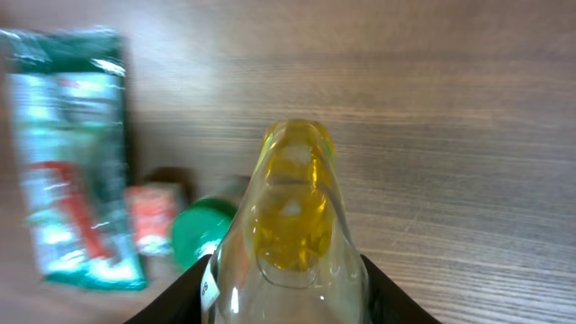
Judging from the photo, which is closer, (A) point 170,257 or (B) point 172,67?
(B) point 172,67

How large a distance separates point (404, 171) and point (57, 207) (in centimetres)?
34.7

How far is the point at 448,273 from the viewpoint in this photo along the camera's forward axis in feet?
0.87

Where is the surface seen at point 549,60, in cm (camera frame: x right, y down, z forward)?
(19.4, -7.4, 21.3)

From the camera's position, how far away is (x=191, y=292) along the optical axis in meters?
0.07

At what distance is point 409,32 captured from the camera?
9.07 inches

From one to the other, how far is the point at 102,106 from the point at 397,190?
301mm

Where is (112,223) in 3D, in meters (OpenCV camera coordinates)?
(-0.194, 0.070, 0.324)

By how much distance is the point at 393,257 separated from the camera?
27.4cm

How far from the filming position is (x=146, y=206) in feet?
0.96

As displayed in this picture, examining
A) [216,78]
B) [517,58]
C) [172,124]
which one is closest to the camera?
[517,58]

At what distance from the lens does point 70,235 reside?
0.35m

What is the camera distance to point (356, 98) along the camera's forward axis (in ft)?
0.82

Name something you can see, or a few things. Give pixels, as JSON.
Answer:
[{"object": "yellow bottle", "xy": [292, 194]}]

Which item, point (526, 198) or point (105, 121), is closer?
point (526, 198)

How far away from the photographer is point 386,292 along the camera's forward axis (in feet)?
0.22

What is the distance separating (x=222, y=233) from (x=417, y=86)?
0.19m

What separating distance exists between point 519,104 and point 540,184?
67 millimetres
